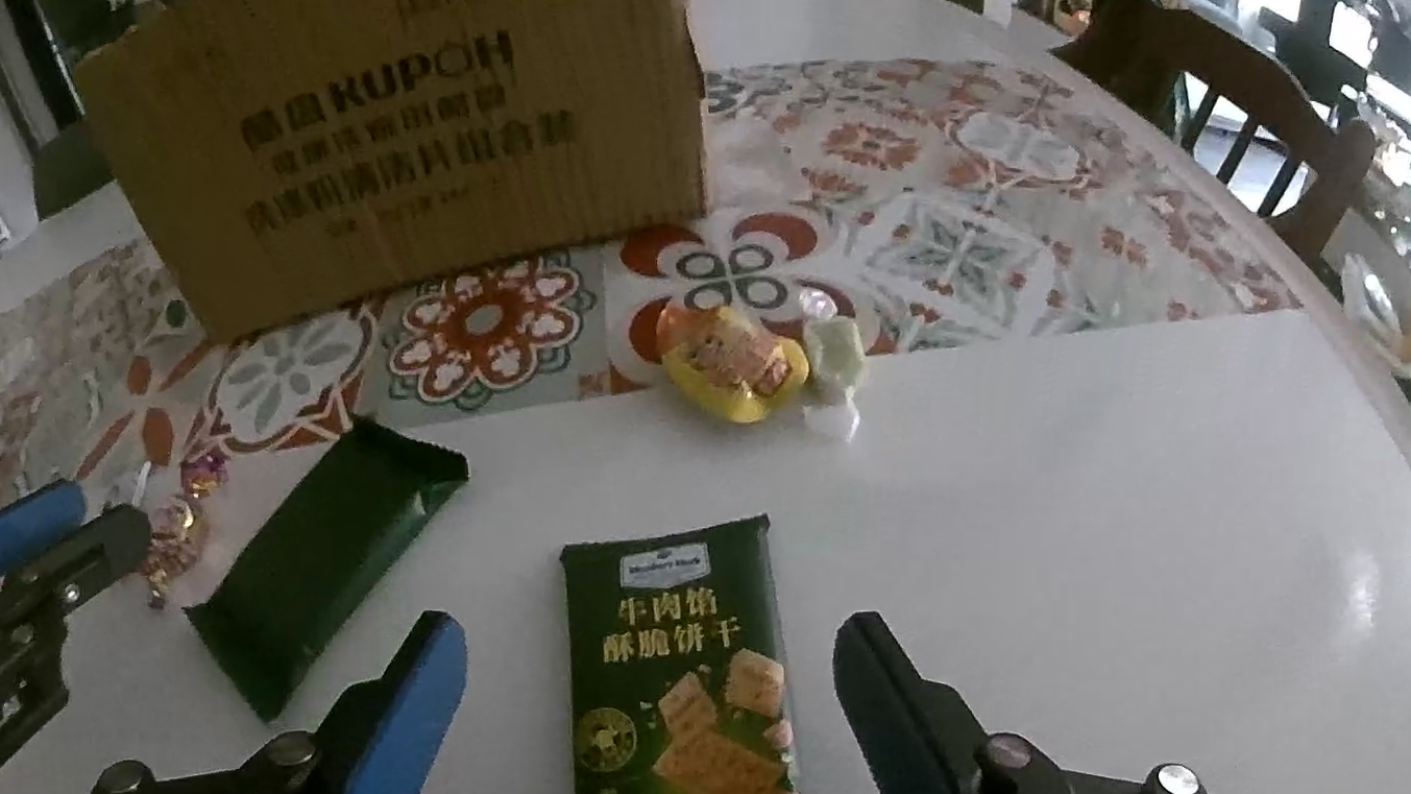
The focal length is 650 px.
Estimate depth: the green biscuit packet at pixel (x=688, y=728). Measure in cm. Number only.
12.1

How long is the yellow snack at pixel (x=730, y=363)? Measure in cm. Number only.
4.4

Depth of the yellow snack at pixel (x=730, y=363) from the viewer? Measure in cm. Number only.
17.4

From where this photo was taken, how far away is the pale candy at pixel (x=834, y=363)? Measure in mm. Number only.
178

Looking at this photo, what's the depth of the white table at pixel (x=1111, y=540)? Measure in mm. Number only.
141

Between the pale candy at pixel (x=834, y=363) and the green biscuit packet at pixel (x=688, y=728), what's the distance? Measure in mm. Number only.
109

